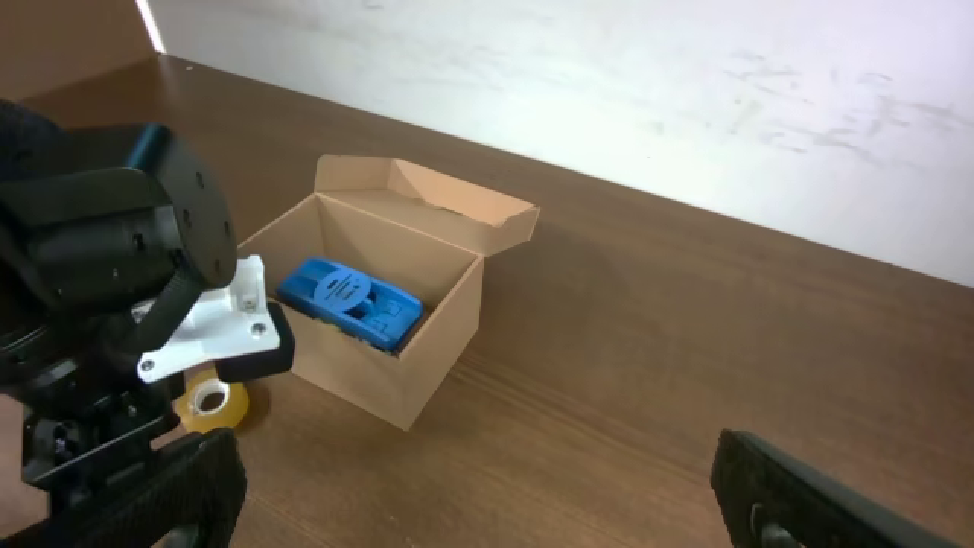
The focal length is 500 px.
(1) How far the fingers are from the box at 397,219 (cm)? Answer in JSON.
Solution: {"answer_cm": 40.9}
